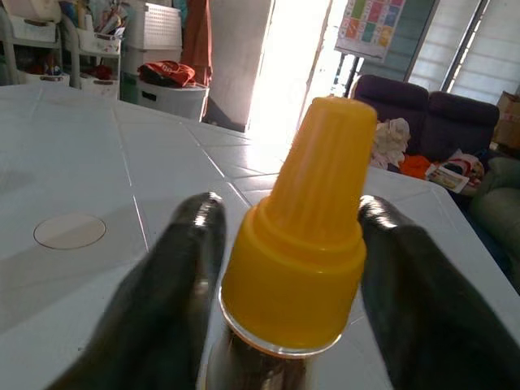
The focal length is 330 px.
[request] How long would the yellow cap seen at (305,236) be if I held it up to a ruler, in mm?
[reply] about 53 mm
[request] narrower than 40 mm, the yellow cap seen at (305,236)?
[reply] yes
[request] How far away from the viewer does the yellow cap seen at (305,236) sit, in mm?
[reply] about 65 mm
